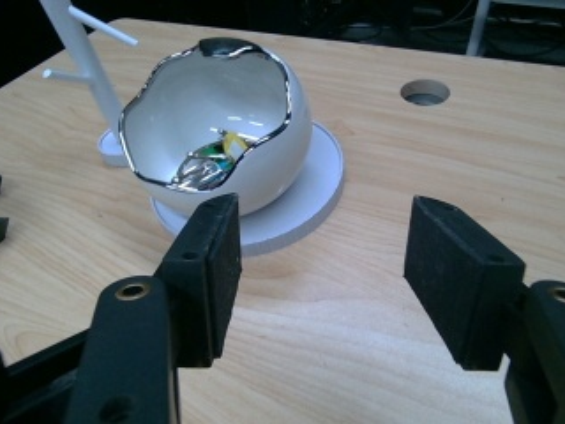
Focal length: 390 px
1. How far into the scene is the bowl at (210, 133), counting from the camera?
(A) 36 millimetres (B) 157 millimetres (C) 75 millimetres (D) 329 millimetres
D
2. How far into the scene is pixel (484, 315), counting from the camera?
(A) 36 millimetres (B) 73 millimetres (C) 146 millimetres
B
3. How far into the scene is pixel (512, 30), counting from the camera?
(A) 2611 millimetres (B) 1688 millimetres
B
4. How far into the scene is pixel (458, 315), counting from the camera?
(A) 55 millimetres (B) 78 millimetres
B
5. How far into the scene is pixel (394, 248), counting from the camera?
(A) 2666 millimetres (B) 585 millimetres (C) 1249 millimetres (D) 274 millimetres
D
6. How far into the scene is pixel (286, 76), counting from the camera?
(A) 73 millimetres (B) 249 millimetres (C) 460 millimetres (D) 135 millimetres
B
